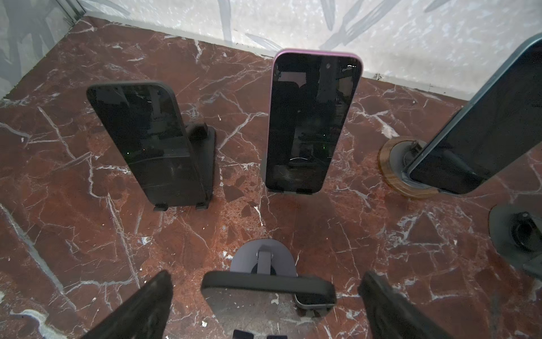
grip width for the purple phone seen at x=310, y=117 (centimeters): 6.9
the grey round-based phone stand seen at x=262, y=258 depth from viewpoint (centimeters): 23.4
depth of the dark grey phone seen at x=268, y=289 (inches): 3.6
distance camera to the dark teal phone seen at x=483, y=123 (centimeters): 17.5
